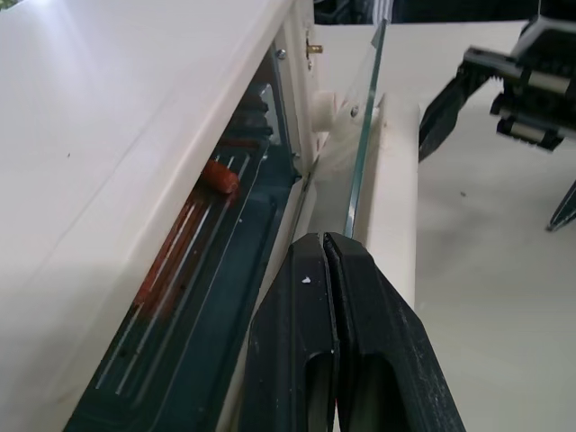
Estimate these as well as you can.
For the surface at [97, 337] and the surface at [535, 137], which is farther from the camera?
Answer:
surface at [535, 137]
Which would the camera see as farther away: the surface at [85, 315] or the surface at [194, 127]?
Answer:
surface at [194, 127]
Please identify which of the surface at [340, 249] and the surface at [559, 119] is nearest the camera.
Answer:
surface at [340, 249]
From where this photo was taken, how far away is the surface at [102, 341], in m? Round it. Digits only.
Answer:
0.09
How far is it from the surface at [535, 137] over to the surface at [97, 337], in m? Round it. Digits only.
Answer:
0.25
